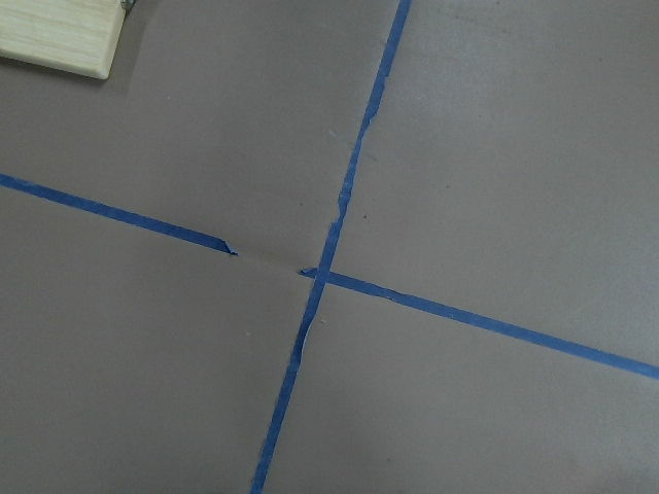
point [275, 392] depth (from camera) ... 397 mm
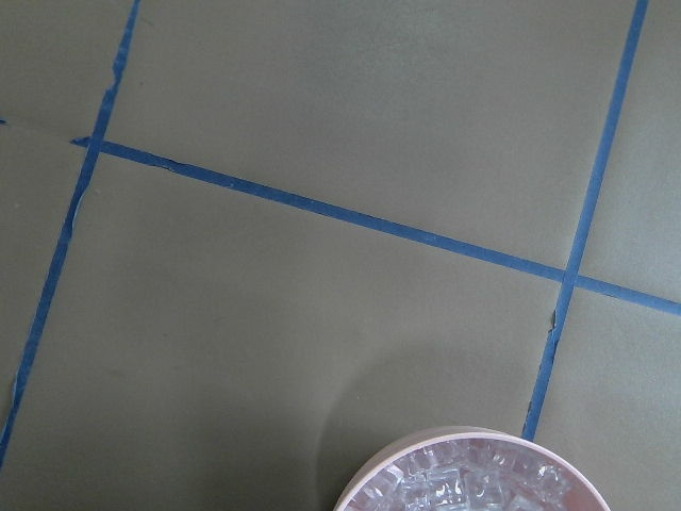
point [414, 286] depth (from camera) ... 406 mm
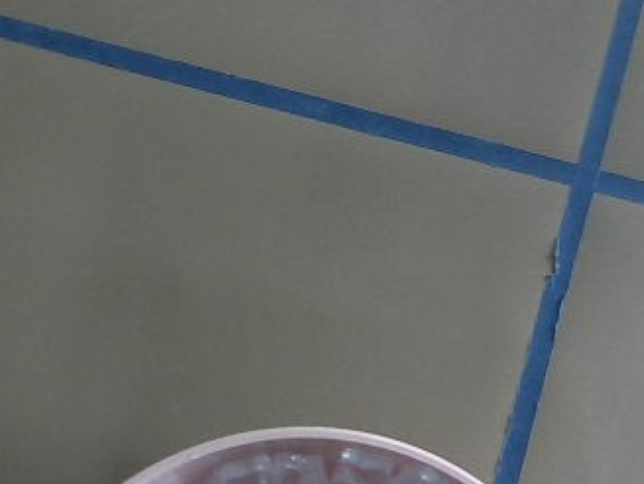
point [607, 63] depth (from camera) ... 391 mm
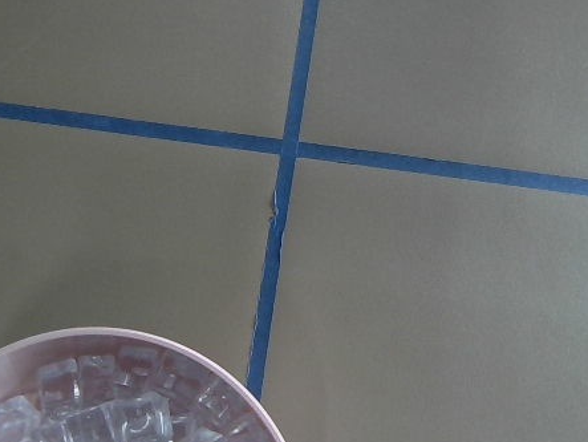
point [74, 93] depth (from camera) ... 400 mm
